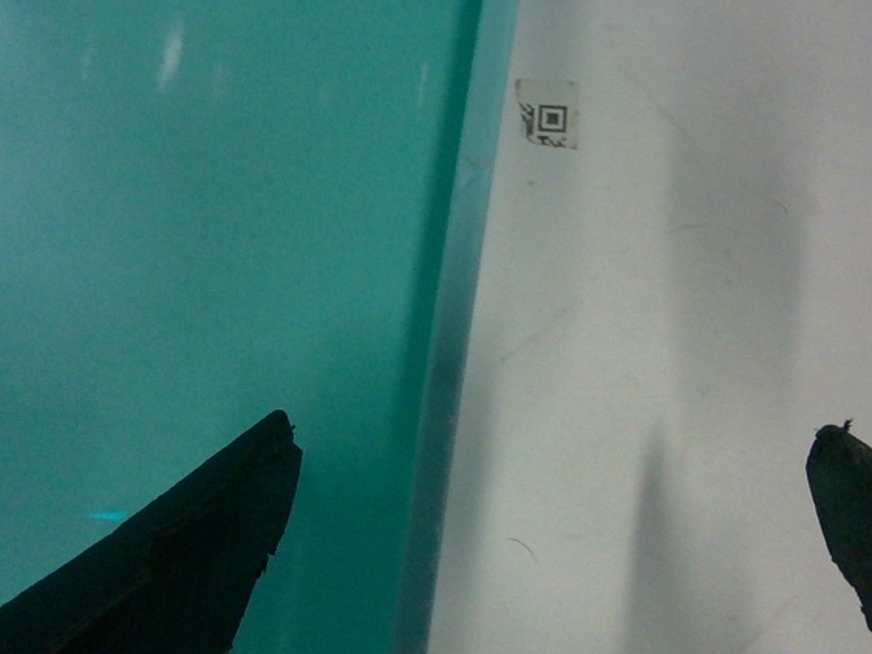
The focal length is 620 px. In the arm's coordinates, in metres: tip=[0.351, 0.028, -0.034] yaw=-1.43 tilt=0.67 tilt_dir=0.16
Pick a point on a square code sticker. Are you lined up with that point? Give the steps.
Square code sticker: pixel (549, 115)
Spot straight below the gripper: (533, 412)
Gap right in the image ≈ 0.005 m
Gap up in the image ≈ 0.086 m
Image right, in the arm's axes = (cos(yaw), sin(yaw)) = (cos(-1.43), sin(-1.43)) = (0.140, -0.990)
Image up, in the arm's axes = (-sin(yaw), cos(yaw)) = (0.990, 0.140)
Move = gap right * image right + gap up * image up = 0.005 * (0.140, -0.990) + 0.086 * (0.990, 0.140) = (0.086, 0.007) m
New position = tip + move = (0.351, 0.028) + (0.086, 0.007) = (0.437, 0.035) m
Length of the move = sqrt(0.086^2 + 0.007^2) = 0.086 m
Lined up (within 0.02 m)? 0.086 >= 0.02, so no
